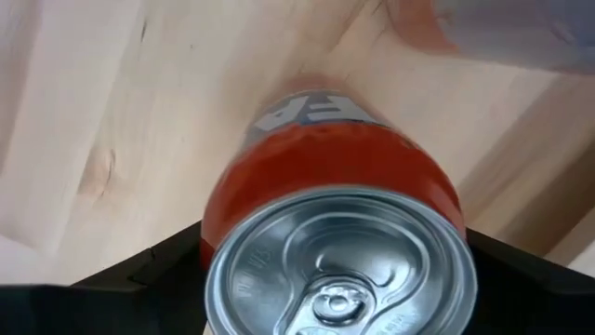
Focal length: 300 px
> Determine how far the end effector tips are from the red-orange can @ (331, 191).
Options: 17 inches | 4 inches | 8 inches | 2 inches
2 inches
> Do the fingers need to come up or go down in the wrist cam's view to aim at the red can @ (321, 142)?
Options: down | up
up
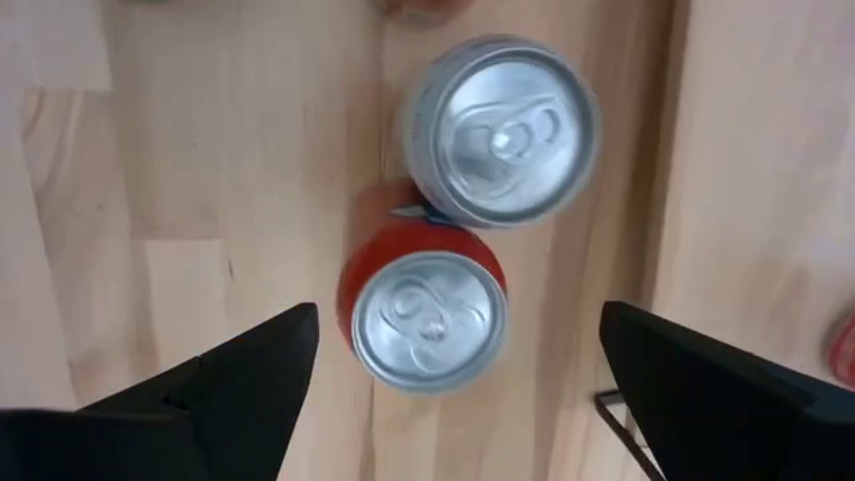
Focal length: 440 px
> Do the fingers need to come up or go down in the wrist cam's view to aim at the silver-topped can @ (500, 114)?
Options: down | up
up
